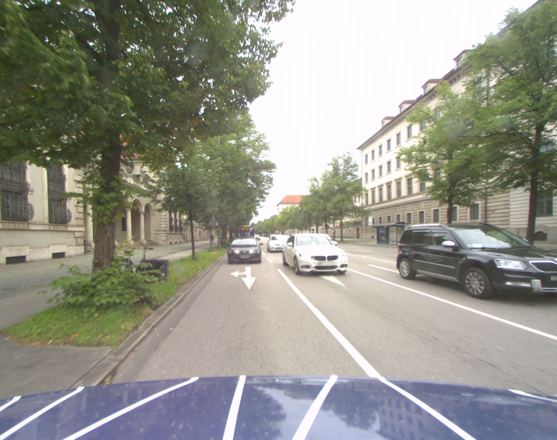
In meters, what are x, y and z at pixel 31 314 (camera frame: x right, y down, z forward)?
(-4.99, 1.89, 4.70)

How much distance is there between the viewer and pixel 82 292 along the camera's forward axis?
4.00 meters

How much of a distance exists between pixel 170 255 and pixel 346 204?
102 feet

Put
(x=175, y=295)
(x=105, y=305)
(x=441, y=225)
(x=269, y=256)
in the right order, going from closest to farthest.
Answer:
(x=105, y=305), (x=175, y=295), (x=269, y=256), (x=441, y=225)

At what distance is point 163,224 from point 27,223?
24.8 metres

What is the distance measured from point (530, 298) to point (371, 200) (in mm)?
54070

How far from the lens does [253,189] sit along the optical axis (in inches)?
1150

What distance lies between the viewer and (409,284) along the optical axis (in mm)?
8707

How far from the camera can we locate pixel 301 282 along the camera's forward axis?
30.0 feet

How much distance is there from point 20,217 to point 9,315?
10.5m

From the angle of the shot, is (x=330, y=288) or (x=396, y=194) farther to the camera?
(x=396, y=194)

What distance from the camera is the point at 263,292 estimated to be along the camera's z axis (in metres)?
7.56

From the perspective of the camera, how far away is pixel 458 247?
843cm

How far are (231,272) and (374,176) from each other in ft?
172

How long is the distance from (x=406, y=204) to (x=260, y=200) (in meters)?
29.0

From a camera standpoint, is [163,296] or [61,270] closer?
[163,296]

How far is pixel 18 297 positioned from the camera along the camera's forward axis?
6.06 m

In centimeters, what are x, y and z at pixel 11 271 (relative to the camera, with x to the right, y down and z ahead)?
(-1182, 224, 1033)

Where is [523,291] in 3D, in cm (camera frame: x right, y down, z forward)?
(487, 148, 608)

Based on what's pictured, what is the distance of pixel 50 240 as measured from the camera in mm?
14191

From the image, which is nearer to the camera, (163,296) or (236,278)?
(163,296)

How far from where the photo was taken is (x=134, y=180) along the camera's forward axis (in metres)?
30.2

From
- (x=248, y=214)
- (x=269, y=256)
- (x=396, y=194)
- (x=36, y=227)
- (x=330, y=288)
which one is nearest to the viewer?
(x=330, y=288)
